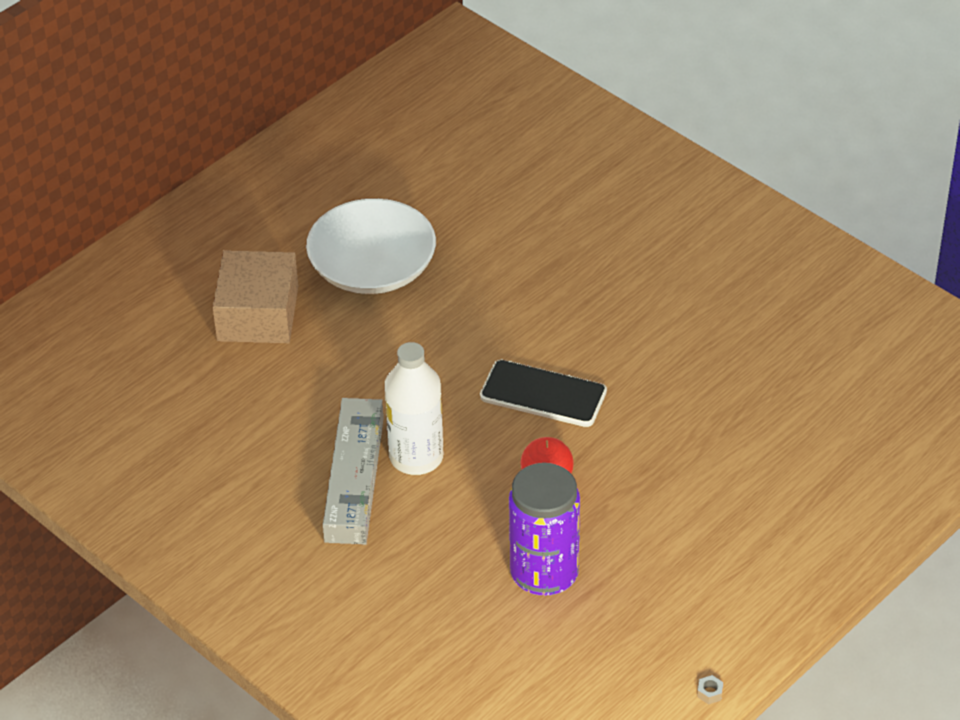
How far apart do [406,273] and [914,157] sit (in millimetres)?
1442

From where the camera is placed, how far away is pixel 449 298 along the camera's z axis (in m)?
3.221

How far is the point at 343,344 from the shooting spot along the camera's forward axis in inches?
124.76

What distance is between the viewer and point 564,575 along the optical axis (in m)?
2.870

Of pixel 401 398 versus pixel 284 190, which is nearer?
pixel 401 398

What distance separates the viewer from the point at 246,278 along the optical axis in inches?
124.63

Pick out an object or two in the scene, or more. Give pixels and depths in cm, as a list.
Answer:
- phone [543, 393]: 309.5 cm
- bowl [371, 245]: 328.3 cm

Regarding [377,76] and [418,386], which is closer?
[418,386]

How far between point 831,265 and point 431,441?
0.604m

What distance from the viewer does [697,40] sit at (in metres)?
4.621

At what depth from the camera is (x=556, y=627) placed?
9.386 feet

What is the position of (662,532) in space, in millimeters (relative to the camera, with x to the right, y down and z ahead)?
(210, 198, 2953)

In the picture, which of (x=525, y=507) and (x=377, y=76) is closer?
(x=525, y=507)

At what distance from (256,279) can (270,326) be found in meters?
0.062

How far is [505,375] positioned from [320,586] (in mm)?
381

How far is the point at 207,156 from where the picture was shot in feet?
11.110

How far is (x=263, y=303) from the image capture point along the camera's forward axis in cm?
313.5

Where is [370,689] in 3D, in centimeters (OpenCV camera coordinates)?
(-12.0, 36.0, 280.7)
